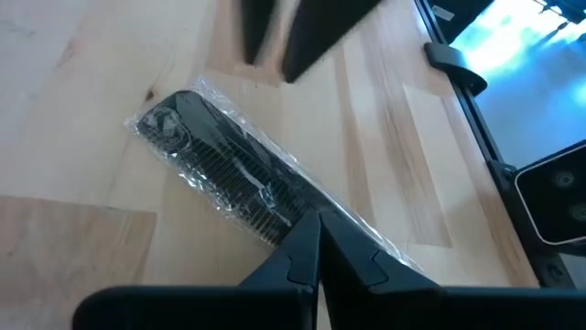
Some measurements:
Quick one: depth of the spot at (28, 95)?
The camera is 0.128m from the spot at (28, 95).
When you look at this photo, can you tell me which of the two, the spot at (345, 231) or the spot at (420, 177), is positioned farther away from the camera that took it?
The spot at (420, 177) is deeper.
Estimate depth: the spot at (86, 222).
Close to 0.114m.
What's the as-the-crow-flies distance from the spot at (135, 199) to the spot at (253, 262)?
It's about 0.057m.
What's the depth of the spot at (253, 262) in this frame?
That's 0.130m.
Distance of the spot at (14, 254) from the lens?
Depth: 0.101m.
